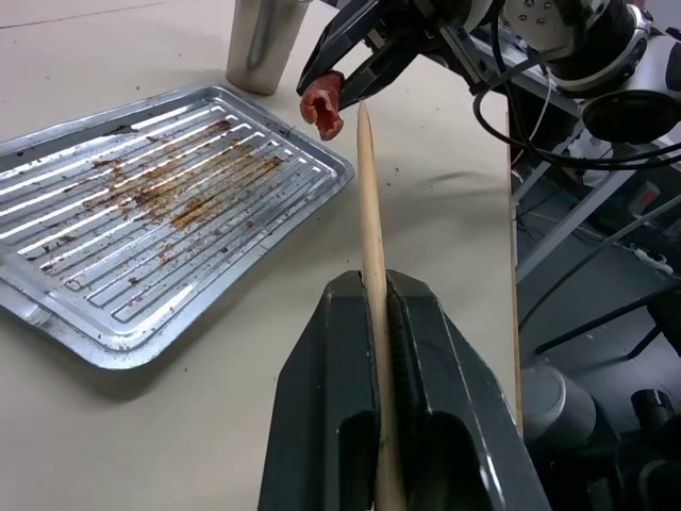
What's the range from the camera to the cup at (258,44)? I need it in inches. Just the number. 13.5
What's the range from the camera to the point at (165,97)? I need it in inches. Just the number. 11.5
What's the range from the camera to the greasy tray at (161,202)? I need it in inches. Just the number. 9.3
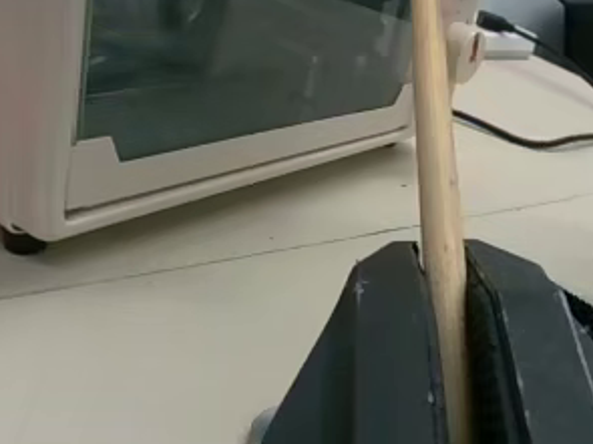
What's the range from the camera to the point at (222,282)? I need it in inches. Just the number. 15.3
What's the range from the camera to the skewer at (431,119)? I need it in inches. Just the number. 4.2
What's the range from the camera to the point at (591,87)? I need it in inches. Just the number. 34.0
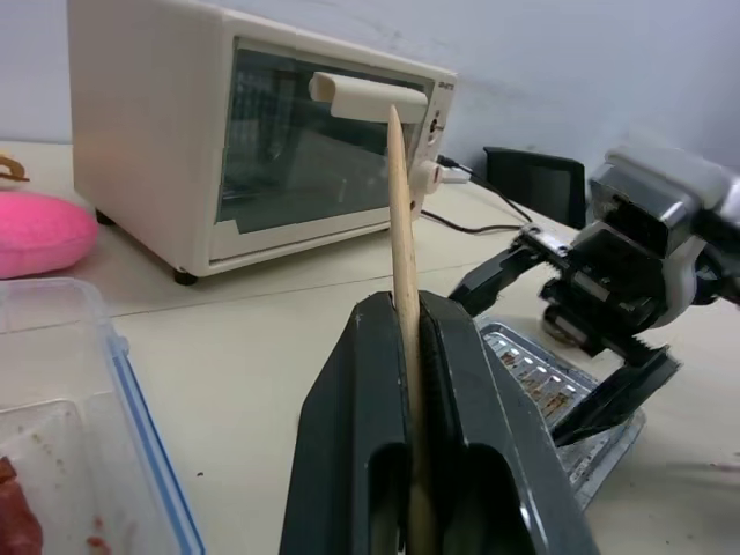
What's the range from the camera to the wooden skewer at (400,220)? I need it in inches. Just the number. 4.1
What's the range from the camera to the point at (433,324)? I need it in inches. Just the number. 3.0
What's the range from the camera to the point at (594,519)? I need it in inches. Just the number. 10.1
